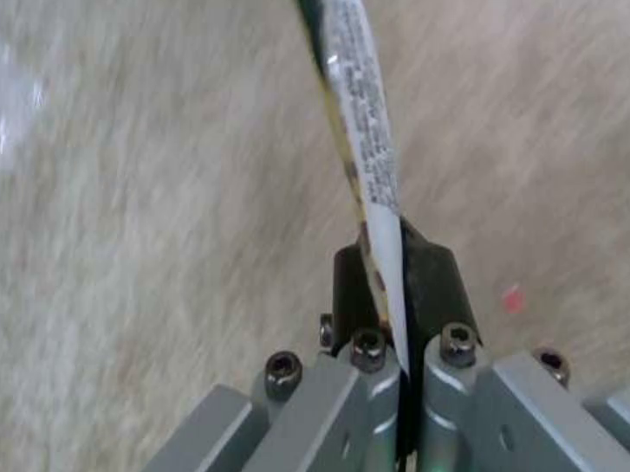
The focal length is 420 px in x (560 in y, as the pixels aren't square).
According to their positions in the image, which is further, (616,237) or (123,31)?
(123,31)

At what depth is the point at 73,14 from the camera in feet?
0.753

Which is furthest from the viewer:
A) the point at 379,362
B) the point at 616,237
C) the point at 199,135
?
the point at 199,135

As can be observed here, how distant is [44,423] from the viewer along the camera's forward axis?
18.7 cm

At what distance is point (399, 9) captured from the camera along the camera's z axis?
192mm

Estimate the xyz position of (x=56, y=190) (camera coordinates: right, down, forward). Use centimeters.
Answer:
(-12.2, -1.6, 21.0)

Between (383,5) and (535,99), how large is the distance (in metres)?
0.075

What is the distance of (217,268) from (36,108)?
4.67 inches

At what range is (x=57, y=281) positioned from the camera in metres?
0.200

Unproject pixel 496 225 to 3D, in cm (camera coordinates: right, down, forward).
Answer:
(7.3, -0.3, 16.5)

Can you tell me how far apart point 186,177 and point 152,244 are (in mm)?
27

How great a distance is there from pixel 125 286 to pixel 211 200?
0.155ft

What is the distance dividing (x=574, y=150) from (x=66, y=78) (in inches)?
9.46

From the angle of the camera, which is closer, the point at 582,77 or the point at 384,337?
the point at 384,337

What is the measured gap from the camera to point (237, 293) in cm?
18.2

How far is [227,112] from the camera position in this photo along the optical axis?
20.0cm

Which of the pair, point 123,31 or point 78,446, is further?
point 123,31

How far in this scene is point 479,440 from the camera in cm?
8.6

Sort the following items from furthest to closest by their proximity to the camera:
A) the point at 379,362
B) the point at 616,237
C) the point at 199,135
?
the point at 199,135
the point at 616,237
the point at 379,362

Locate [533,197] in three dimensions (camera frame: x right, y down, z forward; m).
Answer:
(0.088, -0.012, 0.164)

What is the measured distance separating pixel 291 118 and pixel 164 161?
0.061 metres

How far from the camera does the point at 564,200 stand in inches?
6.37

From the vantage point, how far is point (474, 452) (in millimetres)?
88
